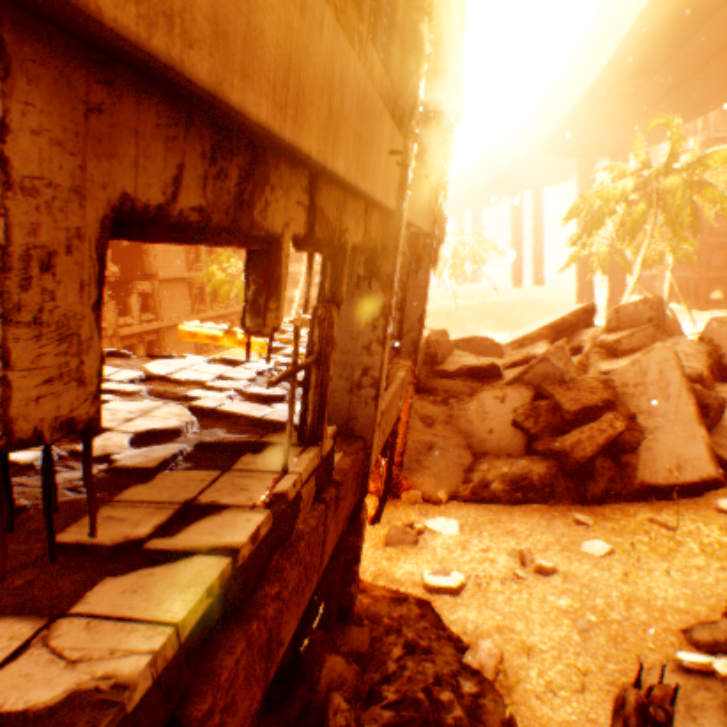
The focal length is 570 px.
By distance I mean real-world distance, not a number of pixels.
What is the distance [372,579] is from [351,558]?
2102mm

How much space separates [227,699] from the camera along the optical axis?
2602 millimetres

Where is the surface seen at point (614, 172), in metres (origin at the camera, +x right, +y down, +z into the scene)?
(13.37, -10.26, 31.51)

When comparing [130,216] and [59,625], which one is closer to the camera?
[130,216]

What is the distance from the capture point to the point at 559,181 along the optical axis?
77226 mm

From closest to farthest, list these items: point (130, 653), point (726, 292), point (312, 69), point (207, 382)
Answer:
point (130, 653) < point (312, 69) < point (207, 382) < point (726, 292)

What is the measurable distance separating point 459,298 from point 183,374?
72.4 m

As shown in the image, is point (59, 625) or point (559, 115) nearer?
point (59, 625)

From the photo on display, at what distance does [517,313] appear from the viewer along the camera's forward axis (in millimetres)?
66088

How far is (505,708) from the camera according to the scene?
5.59 m

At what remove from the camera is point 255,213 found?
2.39 m

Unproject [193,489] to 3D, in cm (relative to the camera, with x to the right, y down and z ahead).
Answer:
(-111, 81, 359)

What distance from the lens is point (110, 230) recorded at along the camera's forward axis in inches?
55.4

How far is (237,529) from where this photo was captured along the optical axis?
9.79ft

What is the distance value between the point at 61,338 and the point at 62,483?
3.19 metres

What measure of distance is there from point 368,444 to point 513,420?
6.86 metres

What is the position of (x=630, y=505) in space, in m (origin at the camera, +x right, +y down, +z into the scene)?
(4.99, 2.67, 10.98)

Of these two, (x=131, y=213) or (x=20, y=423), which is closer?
(x=20, y=423)

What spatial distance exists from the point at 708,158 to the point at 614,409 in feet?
78.5

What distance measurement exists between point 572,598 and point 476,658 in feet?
7.17

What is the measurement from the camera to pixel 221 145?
2010mm

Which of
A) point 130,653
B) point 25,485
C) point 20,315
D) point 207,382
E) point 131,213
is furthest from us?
point 207,382

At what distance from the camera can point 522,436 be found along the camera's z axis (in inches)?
474
